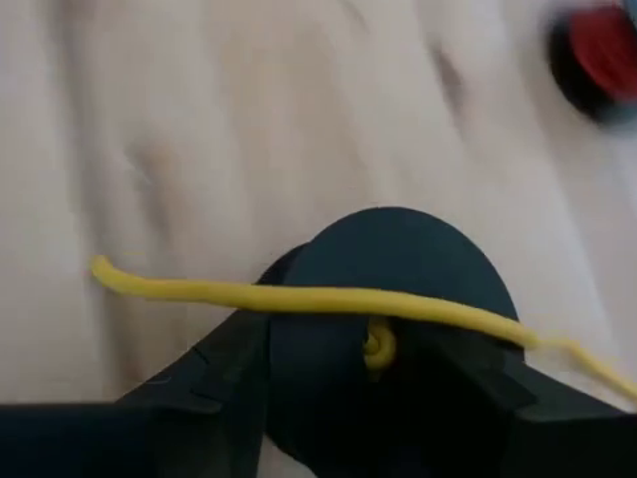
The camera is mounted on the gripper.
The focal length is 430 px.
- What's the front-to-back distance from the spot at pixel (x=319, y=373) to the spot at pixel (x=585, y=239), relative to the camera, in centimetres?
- about 8.7 cm
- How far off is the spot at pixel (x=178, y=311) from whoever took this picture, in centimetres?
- about 11.0 cm
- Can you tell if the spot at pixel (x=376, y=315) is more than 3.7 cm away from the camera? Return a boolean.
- true
